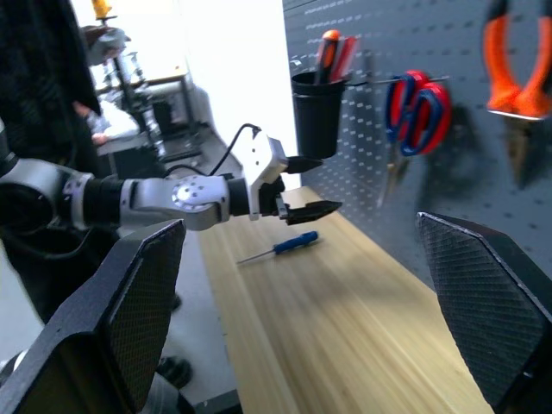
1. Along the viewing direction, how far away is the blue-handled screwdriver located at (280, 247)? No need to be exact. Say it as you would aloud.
six hundred millimetres
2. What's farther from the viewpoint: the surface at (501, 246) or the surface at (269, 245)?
the surface at (269, 245)
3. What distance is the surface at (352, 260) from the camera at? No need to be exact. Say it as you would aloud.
five hundred forty-nine millimetres
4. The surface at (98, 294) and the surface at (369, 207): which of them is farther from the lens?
the surface at (369, 207)
